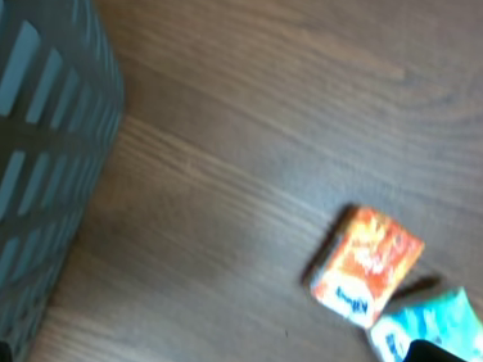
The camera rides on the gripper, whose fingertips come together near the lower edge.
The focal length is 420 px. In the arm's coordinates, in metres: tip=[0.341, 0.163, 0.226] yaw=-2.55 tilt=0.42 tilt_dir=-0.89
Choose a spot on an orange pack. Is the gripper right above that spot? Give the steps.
Orange pack: pixel (361, 272)
Going straight down, the gripper lands at: (212, 241)
Error right in the image ~ 0.107 m
Error up in the image ~ -0.018 m
Image right, in the arm's axes = (cos(yaw), sin(yaw)) = (cos(-2.55), sin(-2.55)) = (-0.830, -0.558)
Image up, in the arm's axes = (-sin(yaw), cos(yaw)) = (0.558, -0.830)
Move = error right * image right + error up * image up = 0.107 * (-0.830, -0.558) + (-0.018) * (0.558, -0.830) = (-0.099, -0.045) m
Goal = tip + move = (0.341, 0.163) + (-0.099, -0.045) = (0.242, 0.118) m
Length of the move = sqrt((-0.099)**2 + (-0.045)**2) = 0.109 m
Lined up (within 0.02 m)? 0.109 >= 0.02, so no
